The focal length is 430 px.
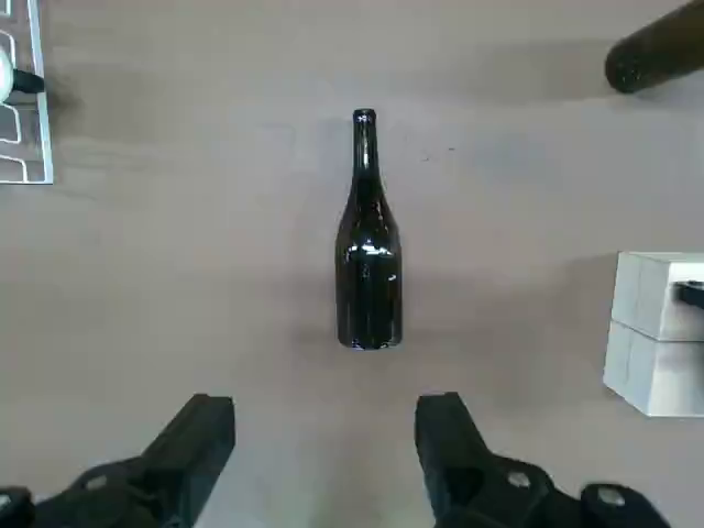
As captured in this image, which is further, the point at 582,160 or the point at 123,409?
the point at 123,409

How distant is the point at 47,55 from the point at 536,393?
2.657 feet

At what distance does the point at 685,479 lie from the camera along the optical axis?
0.66 metres

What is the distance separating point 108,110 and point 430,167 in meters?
0.43

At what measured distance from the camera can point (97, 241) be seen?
57.8cm

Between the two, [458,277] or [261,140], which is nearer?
[261,140]

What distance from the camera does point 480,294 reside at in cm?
60.5

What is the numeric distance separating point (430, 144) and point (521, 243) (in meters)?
0.19

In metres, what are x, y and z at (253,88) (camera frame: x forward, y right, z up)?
(0.550, -0.132, 0.234)

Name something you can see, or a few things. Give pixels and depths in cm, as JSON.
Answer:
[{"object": "dark wine bottle", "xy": [369, 276], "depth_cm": 51.5}]

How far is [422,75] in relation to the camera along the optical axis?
0.55 meters

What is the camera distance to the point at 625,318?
58.2 centimetres

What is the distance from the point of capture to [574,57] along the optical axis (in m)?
0.56

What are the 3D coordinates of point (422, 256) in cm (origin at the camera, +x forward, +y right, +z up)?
(59.3, 9.4, 1.6)

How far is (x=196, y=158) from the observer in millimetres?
563

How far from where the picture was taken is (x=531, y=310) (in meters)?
0.61

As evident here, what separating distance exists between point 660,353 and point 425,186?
360mm
